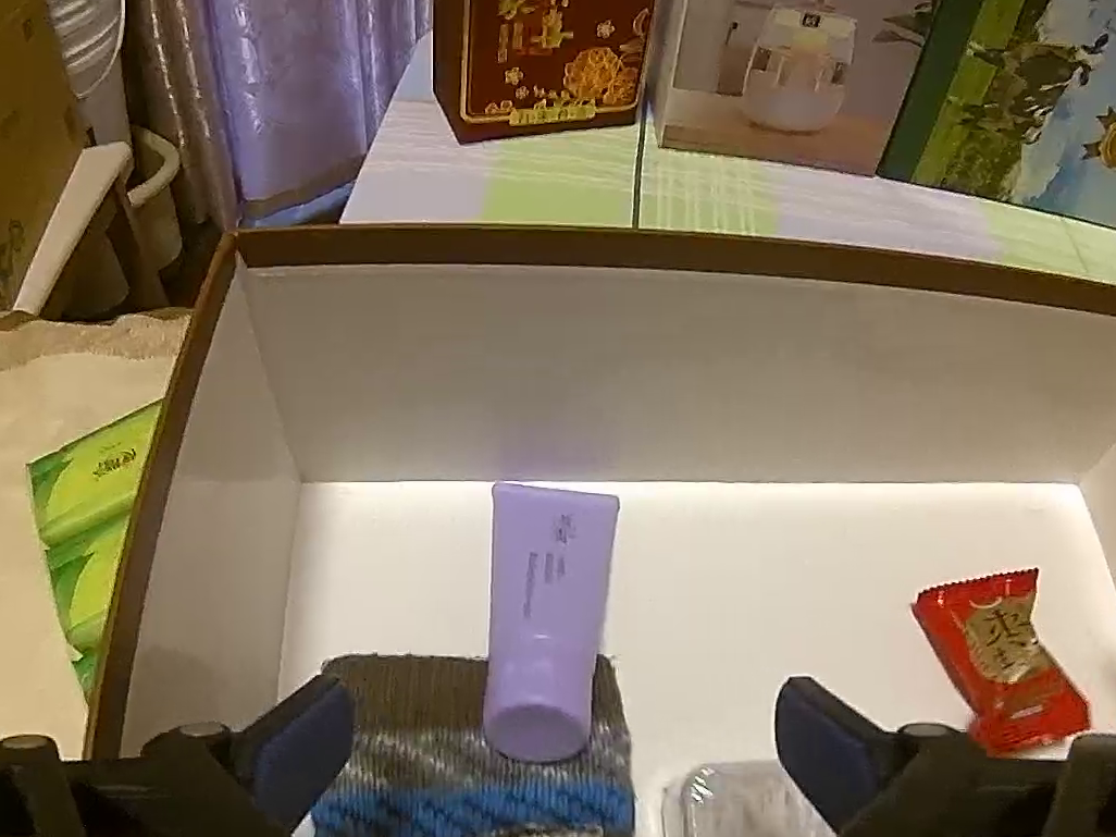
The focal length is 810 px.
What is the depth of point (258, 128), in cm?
132.3
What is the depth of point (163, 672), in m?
0.152
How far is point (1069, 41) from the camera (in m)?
0.334
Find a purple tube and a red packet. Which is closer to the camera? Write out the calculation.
Purple tube: pixel (553, 540), depth ~ 25.8 cm
Red packet: pixel (1024, 702), depth ~ 23.1 cm
Comparison: 23.1 < 25.8
Answer: red packet
